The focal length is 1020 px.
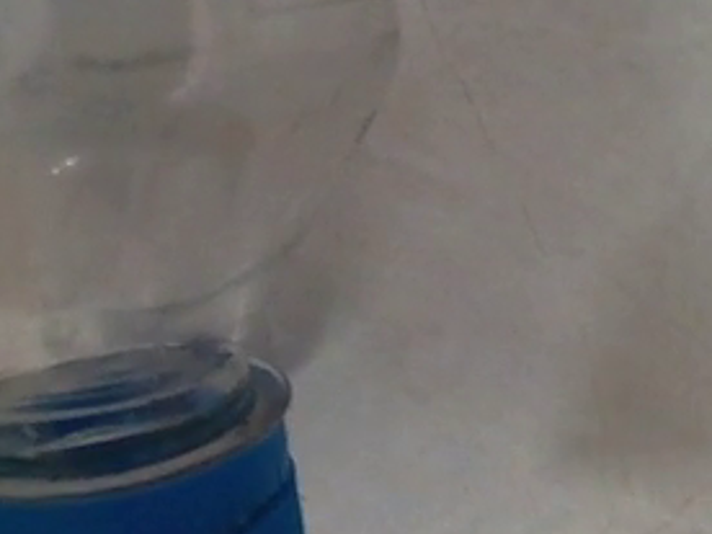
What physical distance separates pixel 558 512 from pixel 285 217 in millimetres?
43

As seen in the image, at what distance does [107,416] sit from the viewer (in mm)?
78

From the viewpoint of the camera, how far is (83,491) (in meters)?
0.074

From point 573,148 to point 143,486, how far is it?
54 mm

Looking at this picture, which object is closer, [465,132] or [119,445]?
[119,445]

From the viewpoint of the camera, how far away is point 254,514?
81 mm

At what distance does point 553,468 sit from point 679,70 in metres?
0.043

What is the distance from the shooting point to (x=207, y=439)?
7.8 cm

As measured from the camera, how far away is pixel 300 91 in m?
0.102

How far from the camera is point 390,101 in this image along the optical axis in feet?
0.339

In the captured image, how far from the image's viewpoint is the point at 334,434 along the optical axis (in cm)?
11.3

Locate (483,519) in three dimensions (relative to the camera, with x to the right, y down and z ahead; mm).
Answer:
(14, 27, 113)

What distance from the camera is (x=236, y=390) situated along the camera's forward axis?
0.084 m

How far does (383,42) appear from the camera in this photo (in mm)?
102

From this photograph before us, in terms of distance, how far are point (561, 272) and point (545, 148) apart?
1.3 centimetres

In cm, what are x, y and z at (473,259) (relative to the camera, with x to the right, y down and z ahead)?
(1.2, -0.1, 10.6)

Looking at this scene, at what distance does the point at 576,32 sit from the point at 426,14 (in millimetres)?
14

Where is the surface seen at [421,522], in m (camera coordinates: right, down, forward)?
(0.007, 0.028, 0.114)

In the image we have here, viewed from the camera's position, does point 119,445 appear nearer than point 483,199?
Yes
